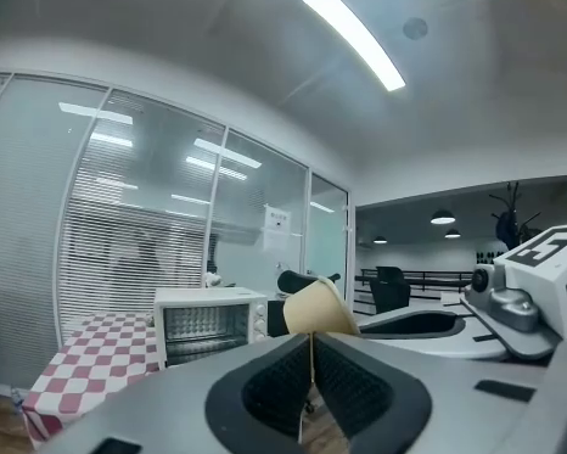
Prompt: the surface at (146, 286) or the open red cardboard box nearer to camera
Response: There isn't an open red cardboard box in this view.

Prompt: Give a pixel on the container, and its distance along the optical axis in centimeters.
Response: (319, 310), 19.3 cm

